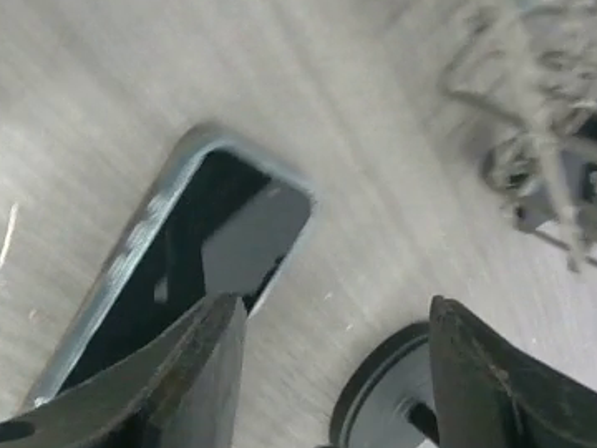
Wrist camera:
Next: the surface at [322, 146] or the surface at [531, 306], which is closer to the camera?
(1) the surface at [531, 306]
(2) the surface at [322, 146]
2
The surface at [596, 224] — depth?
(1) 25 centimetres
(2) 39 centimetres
2
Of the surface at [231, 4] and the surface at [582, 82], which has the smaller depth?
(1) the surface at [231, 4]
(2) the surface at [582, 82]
1
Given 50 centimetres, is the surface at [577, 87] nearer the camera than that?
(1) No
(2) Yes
2
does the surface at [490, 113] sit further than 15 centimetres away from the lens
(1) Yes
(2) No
1
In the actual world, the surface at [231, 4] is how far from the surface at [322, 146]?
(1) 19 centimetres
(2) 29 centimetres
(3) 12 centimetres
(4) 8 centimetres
4
